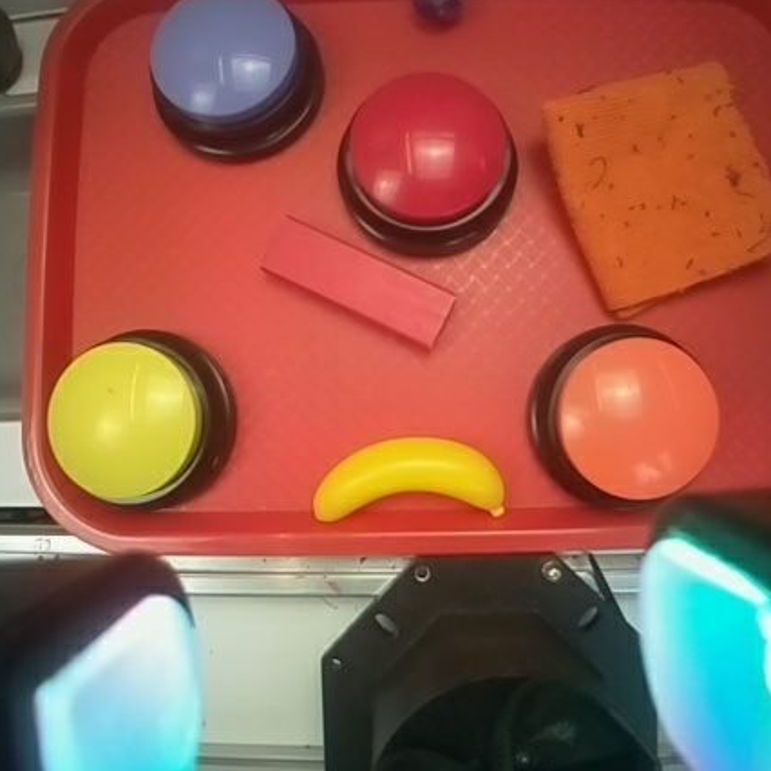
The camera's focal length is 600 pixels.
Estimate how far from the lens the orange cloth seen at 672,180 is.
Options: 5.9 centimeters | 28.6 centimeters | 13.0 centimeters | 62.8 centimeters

28.6 centimeters

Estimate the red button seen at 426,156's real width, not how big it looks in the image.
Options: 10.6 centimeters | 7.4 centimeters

7.4 centimeters

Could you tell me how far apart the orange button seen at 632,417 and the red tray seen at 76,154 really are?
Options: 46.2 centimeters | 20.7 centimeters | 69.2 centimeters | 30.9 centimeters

30.9 centimeters

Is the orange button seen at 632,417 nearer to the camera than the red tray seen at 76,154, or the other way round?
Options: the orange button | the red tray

the orange button

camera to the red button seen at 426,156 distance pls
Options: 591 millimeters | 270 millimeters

270 millimeters

